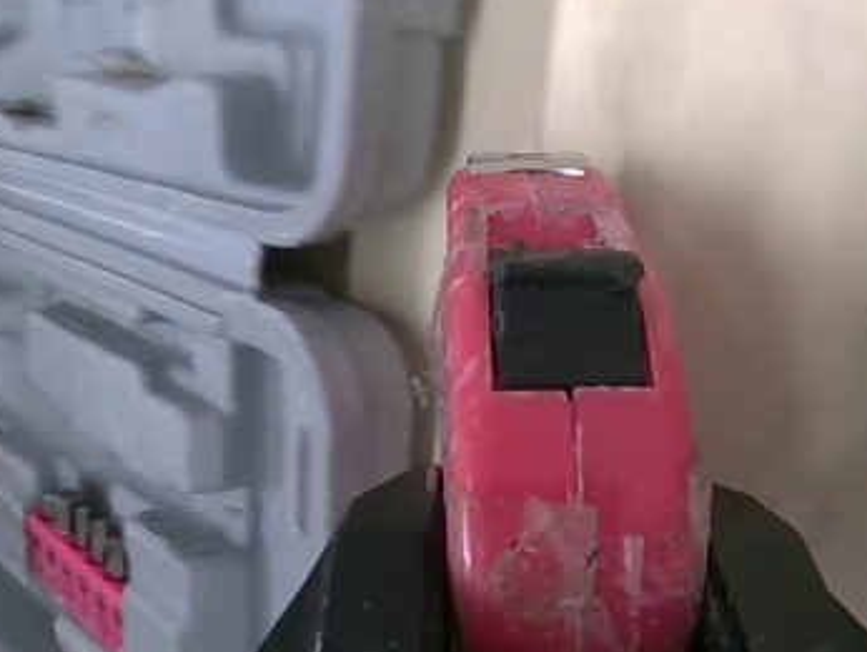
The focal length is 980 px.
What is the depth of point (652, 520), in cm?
6.6
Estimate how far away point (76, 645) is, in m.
0.209
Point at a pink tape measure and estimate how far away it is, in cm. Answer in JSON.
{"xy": [565, 540], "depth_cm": 6.5}
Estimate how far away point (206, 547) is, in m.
0.171
